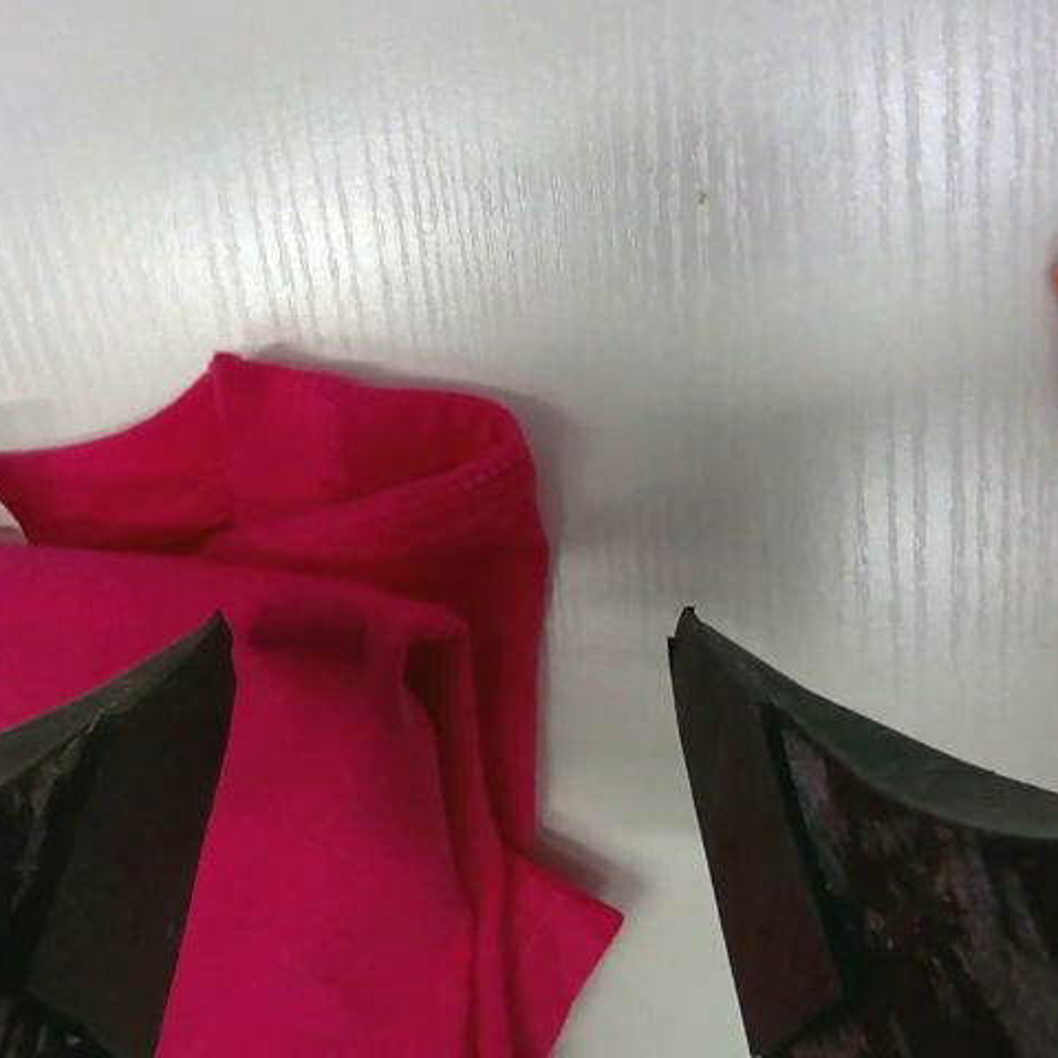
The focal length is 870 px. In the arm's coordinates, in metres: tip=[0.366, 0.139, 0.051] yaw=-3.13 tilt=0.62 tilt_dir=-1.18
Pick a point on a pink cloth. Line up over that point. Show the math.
Pink cloth: pixel (380, 915)
Where the gripper would land: (492, 590)
Gap right in the picture ~ -0.022 m
Gap up in the picture ~ -0.072 m
Picture right, in the arm's axes = (cos(yaw), sin(yaw)) = (cos(-3.13), sin(-3.13)) = (-1.000, -0.012)
Picture up, in the arm's axes = (-sin(yaw), cos(yaw)) = (0.012, -1.000)
Move = gap right * picture right + gap up * picture up = -0.022 * (-1.000, -0.012) + (-0.072) * (0.012, -1.000) = (0.021, 0.072) m
New position = tip + move = (0.366, 0.139) + (0.021, 0.072) = (0.387, 0.211) m
Distance to move = sqrt(0.021**2 + 0.072**2) = 0.075 m
Lined up before the move (within 0.02 m)? 0.075 >= 0.02, so no
